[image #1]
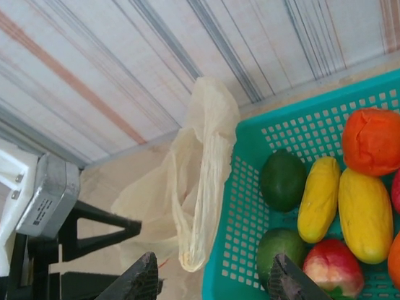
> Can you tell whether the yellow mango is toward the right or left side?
right
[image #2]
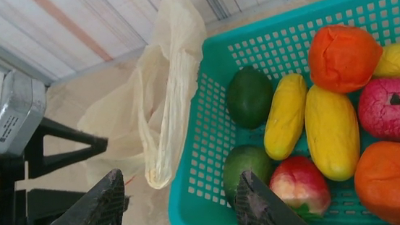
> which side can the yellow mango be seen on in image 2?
right
